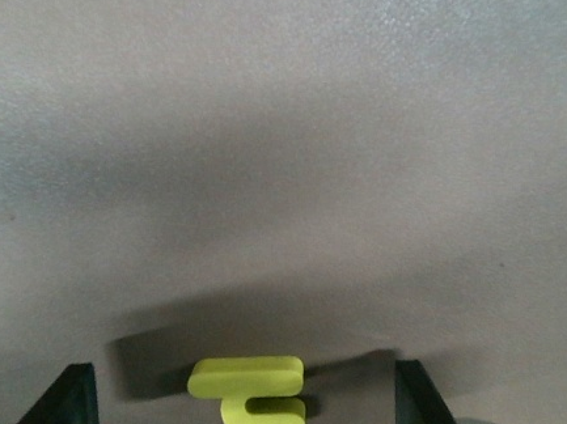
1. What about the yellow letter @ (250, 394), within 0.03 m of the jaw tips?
Yep
